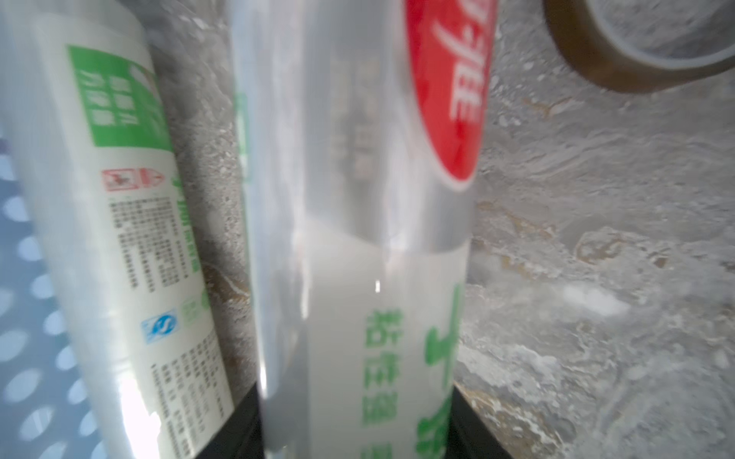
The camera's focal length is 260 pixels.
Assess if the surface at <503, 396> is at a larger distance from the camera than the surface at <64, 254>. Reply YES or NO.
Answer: YES
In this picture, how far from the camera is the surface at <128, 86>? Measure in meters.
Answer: about 0.099 meters
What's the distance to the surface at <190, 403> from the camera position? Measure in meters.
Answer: about 0.110 meters
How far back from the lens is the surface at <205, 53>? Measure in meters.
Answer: about 0.120 meters
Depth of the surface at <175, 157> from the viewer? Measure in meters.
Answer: about 0.128 meters
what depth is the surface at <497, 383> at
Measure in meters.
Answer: about 0.140 meters
